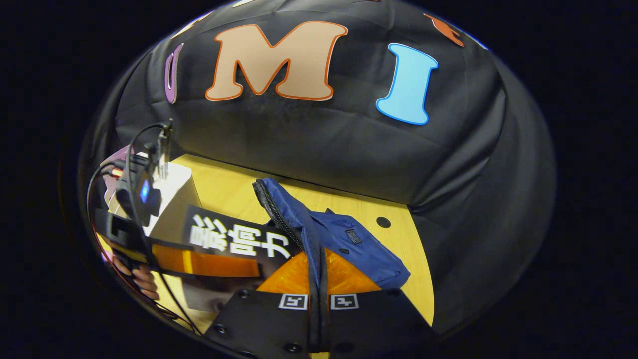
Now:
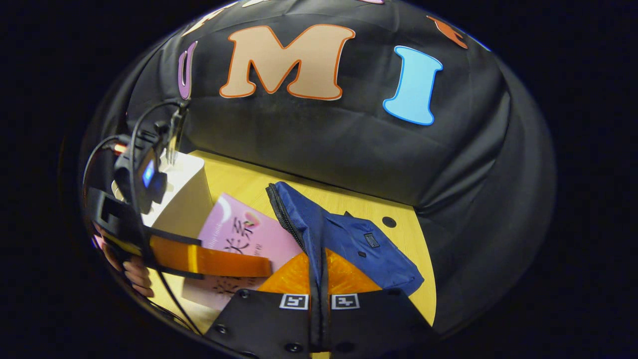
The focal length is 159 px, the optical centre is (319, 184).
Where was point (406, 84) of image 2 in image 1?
[401, 82]
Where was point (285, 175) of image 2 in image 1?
[276, 178]
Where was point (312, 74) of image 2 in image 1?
[301, 73]
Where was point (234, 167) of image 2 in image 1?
[224, 171]
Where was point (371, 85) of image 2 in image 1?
[363, 84]
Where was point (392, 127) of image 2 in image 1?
[385, 127]
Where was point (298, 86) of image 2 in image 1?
[287, 86]
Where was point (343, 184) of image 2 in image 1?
[335, 185]
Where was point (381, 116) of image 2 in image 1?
[374, 116]
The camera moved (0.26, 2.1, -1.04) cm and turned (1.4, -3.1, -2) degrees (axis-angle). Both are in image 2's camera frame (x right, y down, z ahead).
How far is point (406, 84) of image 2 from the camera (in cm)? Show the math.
Same point in image 1: (401, 82)
Lens distortion: too large to triangulate
Depth by eye ≈ 30.7 cm
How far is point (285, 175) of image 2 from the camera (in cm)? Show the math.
Same point in image 1: (276, 178)
Lens distortion: small
Corrected for the turn = (276, 178) rotated by (-1.4, 3.1, 2) degrees = (285, 181)
Parallax in y = 181 - 175 = 6 px, too small to triangulate
Depth by eye ≈ 62.1 cm
